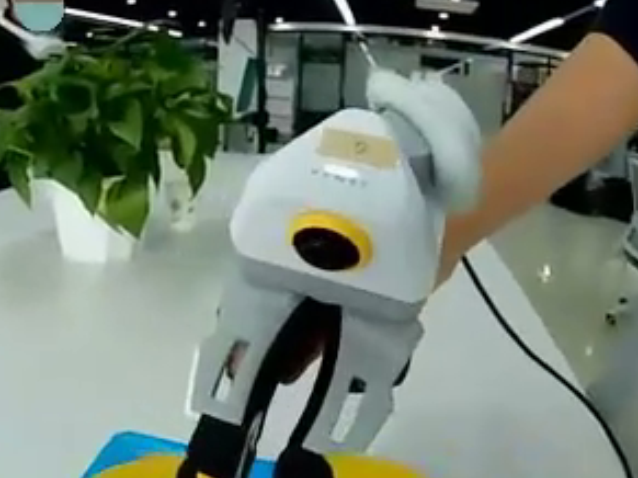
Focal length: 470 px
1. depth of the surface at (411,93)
I'd say 15.7 centimetres.
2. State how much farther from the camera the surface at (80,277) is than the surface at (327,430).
39.9 centimetres.
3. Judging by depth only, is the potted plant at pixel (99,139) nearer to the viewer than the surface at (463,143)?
No.
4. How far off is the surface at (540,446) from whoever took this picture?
I'd say 31.7 centimetres.
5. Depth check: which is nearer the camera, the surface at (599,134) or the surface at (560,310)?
The nearer one is the surface at (599,134).
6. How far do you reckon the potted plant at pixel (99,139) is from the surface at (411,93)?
Best guess: 46.1 centimetres.
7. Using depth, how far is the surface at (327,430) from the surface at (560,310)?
The distance is about 289.3 centimetres.
